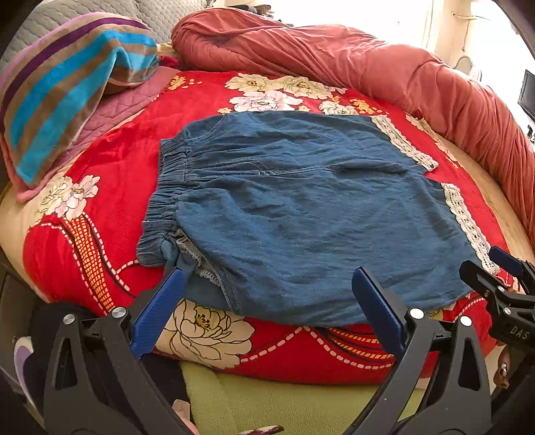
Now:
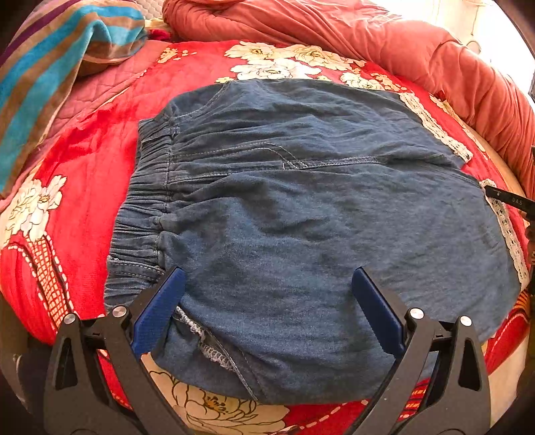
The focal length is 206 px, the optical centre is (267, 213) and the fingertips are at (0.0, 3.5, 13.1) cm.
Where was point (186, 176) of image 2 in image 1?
[196, 177]
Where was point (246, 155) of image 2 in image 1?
[235, 166]
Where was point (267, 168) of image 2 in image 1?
[248, 174]
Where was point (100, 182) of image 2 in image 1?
[132, 179]
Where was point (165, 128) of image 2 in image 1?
[181, 147]
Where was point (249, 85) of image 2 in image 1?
[242, 116]
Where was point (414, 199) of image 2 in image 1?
[359, 195]
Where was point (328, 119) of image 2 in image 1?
[299, 141]
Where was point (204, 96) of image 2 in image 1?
[209, 124]
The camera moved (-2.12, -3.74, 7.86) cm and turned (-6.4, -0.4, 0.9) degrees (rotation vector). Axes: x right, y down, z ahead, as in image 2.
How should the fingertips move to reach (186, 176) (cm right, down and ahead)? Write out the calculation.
Same point in image 1: (196, 177)
Lens distortion: small
Corrected for the turn = (196, 177) rotated by (6.4, 0.4, -0.9) degrees = (195, 154)
Parallax in y = 154 - 176 = -22 px
Pixels from centre = 154 - 213 = -59 px
Depth = (focal length * move down - pixels from centre * move ahead) / parallax = (206 * (-3.74) - (-59) * 7.86) / (-22) = (-770.44 - (-463.74)) / (-22) = -306.7 / (-22) = 13.9 cm
Right of the camera ≈ -5.8 cm
Down from the camera ≈ -2.7 cm
Offset = (right, down, depth) - fingertips = (-5.8, -2.7, 13.9) - (0.0, 3.5, 13.1) = (-5.8, -6.2, 0.8) cm
If I closed now, would that point be between the fingertips? no
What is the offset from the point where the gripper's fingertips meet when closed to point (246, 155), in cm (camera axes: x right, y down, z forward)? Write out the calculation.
Same point in image 1: (235, 166)
Lens distortion: small
Corrected for the turn = (235, 166) rotated by (6.4, 0.4, -0.9) degrees = (235, 142)
Parallax in y = 142 - 155 = -13 px
Pixels from centre = 142 - 213 = -71 px
Depth = (focal length * move down - pixels from centre * move ahead) / parallax = (206 * (-3.74) - (-71) * 7.86) / (-13) = (-770.44 - (-558.06)) / (-13) = -212.38 / (-13) = 16.3 cm
Right of the camera = (x - centre x) * depth / focal length = (246 - 267) * 16.3 / 206 = -1.7 cm
Down from the camera = (y - centre y) * depth / focal length = (155 - 213) * 16.3 / 206 = -4.6 cm
Offset = (right, down, depth) - fingertips = (-1.7, -4.6, 16.3) - (0.0, 3.5, 13.1) = (-1.7, -8.1, 3.2) cm
If I closed now, would that point be between the fingertips? no
